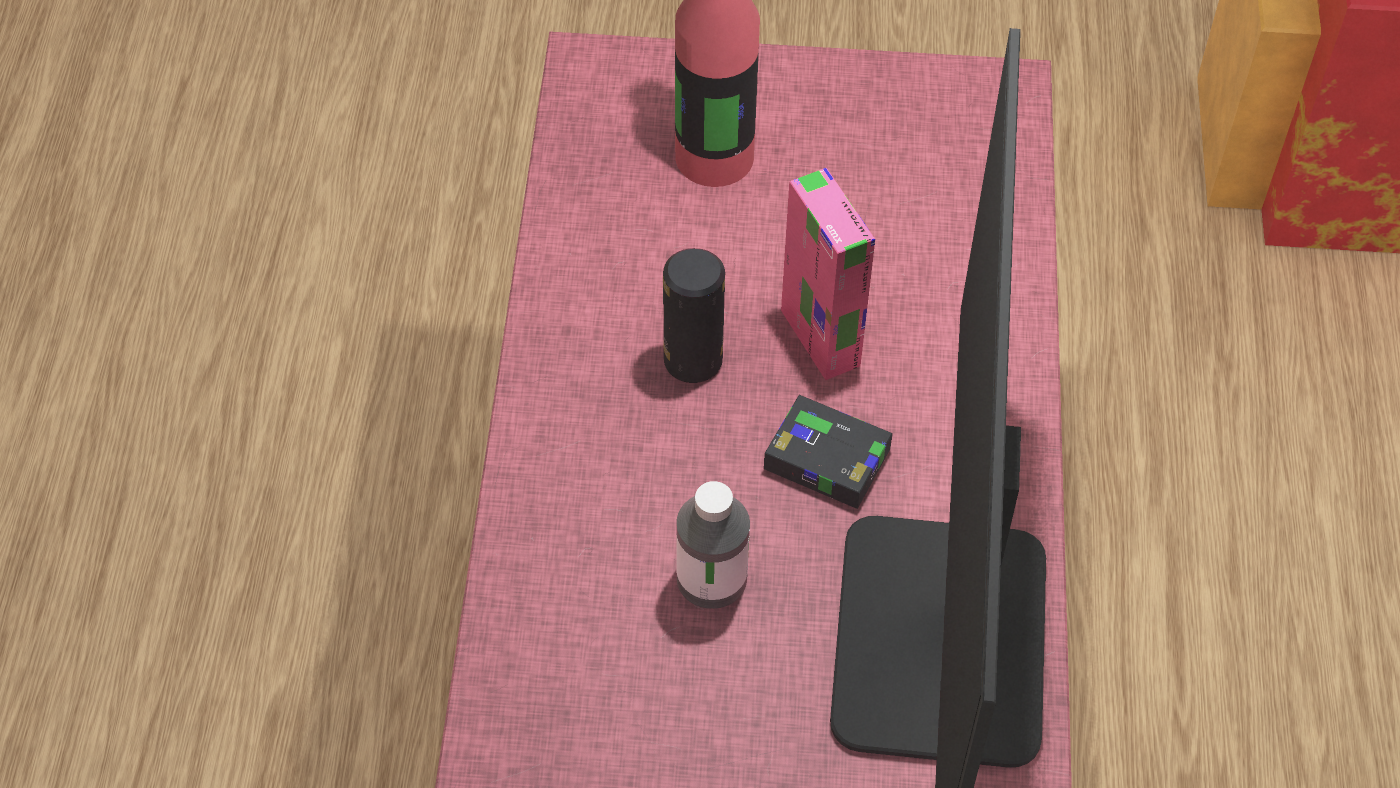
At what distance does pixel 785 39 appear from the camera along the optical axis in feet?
11.503

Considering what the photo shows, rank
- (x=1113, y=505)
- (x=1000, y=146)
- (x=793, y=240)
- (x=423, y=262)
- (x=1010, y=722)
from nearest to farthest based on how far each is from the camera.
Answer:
1. (x=1000, y=146)
2. (x=1010, y=722)
3. (x=793, y=240)
4. (x=1113, y=505)
5. (x=423, y=262)

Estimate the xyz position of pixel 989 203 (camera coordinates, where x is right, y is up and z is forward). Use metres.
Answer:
(0.218, 0.144, 1.663)

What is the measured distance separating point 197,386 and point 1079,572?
1.252 meters

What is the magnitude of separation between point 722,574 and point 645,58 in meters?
0.632

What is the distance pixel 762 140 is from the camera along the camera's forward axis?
2.139 meters

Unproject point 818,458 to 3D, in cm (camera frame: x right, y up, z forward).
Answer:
(10.2, -5.5, 189.6)

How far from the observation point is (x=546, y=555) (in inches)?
73.60

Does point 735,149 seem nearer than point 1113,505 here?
Yes

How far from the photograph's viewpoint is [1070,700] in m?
2.840

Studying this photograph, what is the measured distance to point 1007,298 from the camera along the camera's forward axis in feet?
4.877

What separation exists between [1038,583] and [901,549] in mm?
118

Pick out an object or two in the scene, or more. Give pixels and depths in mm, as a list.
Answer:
- box (826,273): 1869 mm
- bottle (712,547): 1767 mm

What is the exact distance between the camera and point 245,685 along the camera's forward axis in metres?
2.842

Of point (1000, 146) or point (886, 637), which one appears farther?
point (886, 637)

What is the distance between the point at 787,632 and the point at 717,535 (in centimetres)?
12.2

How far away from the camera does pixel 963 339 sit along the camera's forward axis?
5.981 ft

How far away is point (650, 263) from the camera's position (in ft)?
6.729
